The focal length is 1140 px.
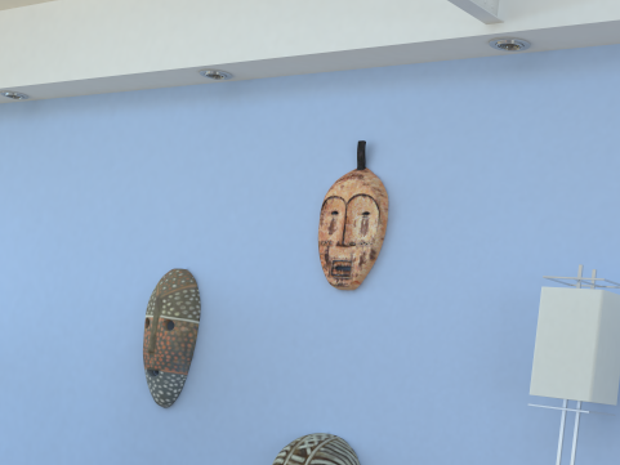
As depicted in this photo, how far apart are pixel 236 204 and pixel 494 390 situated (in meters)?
1.28

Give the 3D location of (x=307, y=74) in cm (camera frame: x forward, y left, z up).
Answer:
(417, 1, 56)

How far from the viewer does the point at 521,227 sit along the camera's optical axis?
11.7 ft

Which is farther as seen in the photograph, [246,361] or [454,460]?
[246,361]

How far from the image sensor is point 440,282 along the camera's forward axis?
3692 millimetres

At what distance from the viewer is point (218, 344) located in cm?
421

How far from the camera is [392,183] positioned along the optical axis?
3870 mm

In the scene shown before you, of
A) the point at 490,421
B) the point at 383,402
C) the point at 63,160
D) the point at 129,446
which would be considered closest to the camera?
the point at 490,421

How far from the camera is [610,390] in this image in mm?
3158

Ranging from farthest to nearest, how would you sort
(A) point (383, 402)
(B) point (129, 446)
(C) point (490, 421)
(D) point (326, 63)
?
(B) point (129, 446) > (D) point (326, 63) > (A) point (383, 402) > (C) point (490, 421)

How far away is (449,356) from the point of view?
143 inches

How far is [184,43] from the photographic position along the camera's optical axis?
4.29m

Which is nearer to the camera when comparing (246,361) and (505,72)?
(505,72)

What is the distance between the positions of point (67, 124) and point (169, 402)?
139 centimetres

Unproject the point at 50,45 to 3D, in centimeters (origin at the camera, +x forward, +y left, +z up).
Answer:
(478, 108, 78)

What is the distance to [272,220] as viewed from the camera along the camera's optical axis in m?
4.15

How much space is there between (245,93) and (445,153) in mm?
926

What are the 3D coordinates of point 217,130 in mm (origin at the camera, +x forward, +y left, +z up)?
(4395, 356, 387)

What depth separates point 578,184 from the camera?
3471 mm

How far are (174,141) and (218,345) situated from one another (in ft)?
2.83

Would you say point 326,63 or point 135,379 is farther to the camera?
point 135,379

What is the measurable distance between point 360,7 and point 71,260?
1734 millimetres

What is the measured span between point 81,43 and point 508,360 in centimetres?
223
